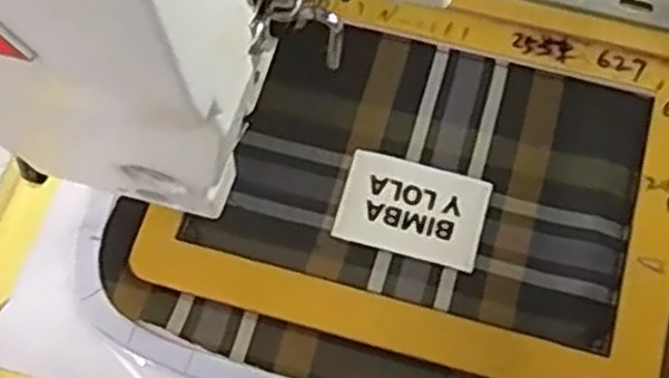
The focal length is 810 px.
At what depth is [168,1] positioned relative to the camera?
13.6 centimetres

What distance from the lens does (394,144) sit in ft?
1.157

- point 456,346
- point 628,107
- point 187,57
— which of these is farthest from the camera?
point 628,107

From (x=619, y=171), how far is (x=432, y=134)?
0.269ft

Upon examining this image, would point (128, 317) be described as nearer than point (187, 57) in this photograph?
No

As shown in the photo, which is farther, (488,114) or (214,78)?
(488,114)

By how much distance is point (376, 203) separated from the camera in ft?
1.121

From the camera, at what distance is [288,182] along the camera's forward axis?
34.7cm

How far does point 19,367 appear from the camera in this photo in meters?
0.327

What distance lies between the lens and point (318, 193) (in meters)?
0.345

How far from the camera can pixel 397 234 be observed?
13.25 inches

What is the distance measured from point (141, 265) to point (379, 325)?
0.329 ft

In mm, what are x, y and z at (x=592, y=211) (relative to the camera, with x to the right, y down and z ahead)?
(109, 9, 338)

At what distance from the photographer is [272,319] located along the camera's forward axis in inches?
12.94

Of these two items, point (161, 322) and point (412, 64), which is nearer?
point (161, 322)

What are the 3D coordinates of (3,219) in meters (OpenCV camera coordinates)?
(-0.140, 0.013, 0.347)

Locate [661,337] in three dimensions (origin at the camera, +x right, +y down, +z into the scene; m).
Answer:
(0.129, 0.058, 0.314)

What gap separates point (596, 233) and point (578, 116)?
0.178 ft

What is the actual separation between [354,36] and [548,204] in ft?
0.382

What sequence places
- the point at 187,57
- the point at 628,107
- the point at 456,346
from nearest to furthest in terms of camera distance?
1. the point at 187,57
2. the point at 456,346
3. the point at 628,107

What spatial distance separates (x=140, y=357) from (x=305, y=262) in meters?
0.075

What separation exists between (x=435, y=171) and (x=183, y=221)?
109mm

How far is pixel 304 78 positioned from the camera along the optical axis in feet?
1.201
